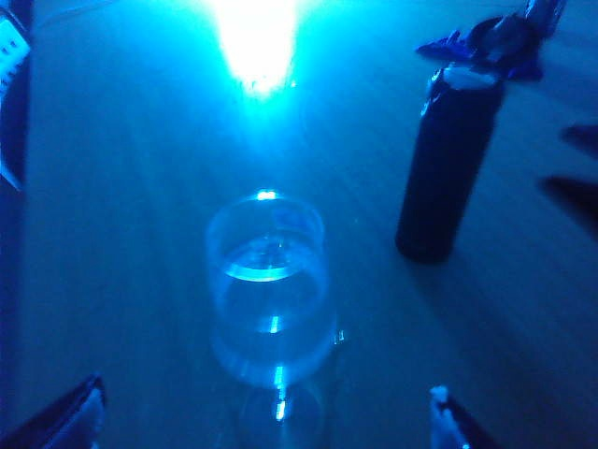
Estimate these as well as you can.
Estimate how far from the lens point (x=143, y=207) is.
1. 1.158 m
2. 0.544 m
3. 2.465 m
2
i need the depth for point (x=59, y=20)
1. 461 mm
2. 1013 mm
2
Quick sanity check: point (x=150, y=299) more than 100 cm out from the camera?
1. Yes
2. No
2
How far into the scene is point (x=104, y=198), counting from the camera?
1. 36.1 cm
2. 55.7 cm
2
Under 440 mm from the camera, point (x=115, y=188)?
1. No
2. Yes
1
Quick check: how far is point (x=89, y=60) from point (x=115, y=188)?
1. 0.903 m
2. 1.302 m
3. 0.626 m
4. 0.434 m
4
